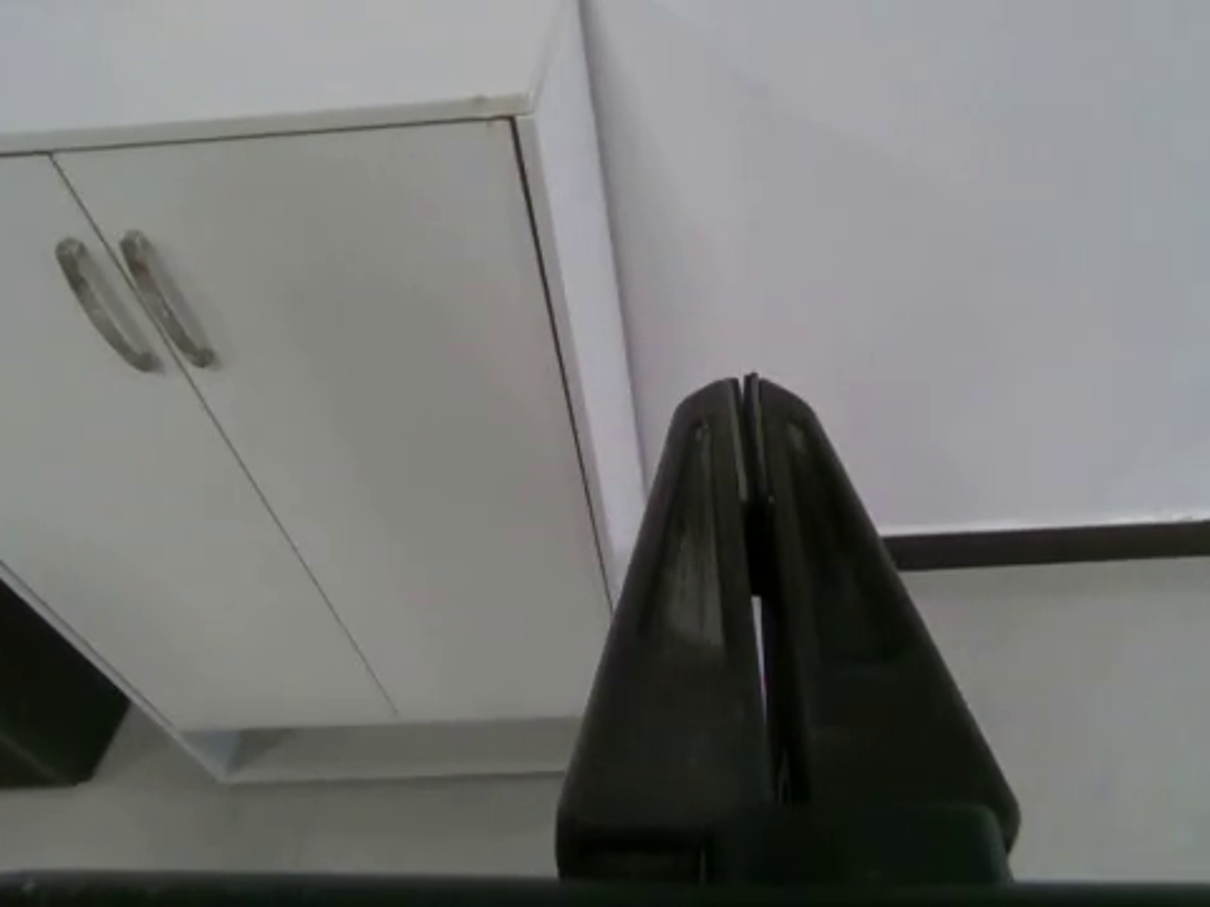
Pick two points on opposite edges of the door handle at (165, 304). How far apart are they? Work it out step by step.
Real size ≈ 11.4 cm
Endpoints: (124, 234), (202, 366)
Size in the image = √((202 − 124)² + (366 − 234)²) = 153 px
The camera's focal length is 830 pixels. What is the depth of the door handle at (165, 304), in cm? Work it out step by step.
Distance = focal length × real size / size in the image = 830 × 11.4 / 153 = 61.8 cm
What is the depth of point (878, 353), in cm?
103.7
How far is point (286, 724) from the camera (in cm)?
107.3
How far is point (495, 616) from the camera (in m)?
0.89
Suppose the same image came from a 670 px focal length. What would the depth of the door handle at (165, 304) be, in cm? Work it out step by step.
Distance = focal length × real size / size in the image = 670 × 11.4 / 153 = 49.9 cm
